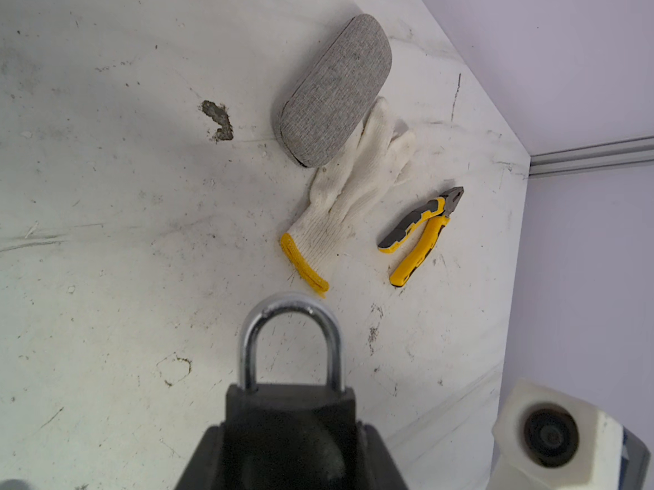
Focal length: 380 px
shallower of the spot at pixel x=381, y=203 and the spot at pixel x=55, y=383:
spot at pixel x=55, y=383
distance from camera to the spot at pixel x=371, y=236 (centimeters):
40
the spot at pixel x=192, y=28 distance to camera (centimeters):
26
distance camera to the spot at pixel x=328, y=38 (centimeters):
35
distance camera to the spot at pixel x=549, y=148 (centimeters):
72
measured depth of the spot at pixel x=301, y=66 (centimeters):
33
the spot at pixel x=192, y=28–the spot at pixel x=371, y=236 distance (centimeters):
24
